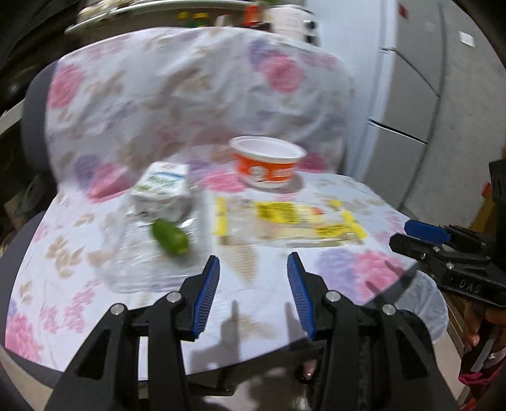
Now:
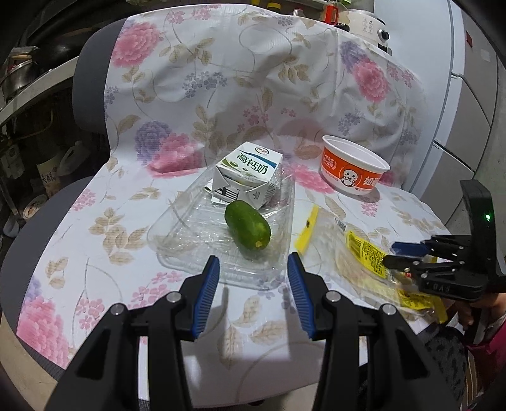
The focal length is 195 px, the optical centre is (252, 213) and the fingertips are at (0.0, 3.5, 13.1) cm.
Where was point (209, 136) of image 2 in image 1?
[130, 159]
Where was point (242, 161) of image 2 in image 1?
[153, 182]
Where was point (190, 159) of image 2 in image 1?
[118, 182]
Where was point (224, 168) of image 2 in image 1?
[138, 195]
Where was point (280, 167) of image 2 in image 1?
[185, 178]
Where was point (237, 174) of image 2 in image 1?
[150, 195]
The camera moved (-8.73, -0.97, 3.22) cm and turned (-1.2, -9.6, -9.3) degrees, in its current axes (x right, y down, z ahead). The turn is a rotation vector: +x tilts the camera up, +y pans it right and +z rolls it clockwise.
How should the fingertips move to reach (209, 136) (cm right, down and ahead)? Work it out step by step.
Same point in image 1: (130, 159)
Lens distortion: too large to triangulate
Depth by eye ≈ 31.6 cm
Right of the camera ≈ -7.5 cm
Down from the camera ≈ -13.4 cm
From the fingertips = (right, down, depth) - fingertips = (-7.5, -13.4, 31.6) - (0.0, 3.5, 13.1) = (-7.5, -16.9, 18.5) cm
Between the fingers? no
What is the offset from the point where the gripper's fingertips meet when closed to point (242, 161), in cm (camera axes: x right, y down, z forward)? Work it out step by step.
Same point in image 1: (153, 182)
Lens distortion: too large to triangulate
Depth by eye ≈ 24.4 cm
Right of the camera = (x - centre x) × depth / focal length = (242 - 252) × 24.4 / 195 = -1.3 cm
Down from the camera = (y - centre y) × depth / focal length = (161 - 213) × 24.4 / 195 = -6.5 cm
From the fingertips = (right, down, depth) - fingertips = (-1.3, -6.5, 24.4) - (0.0, 3.5, 13.1) = (-1.3, -10.0, 11.3) cm
Between the fingers? no
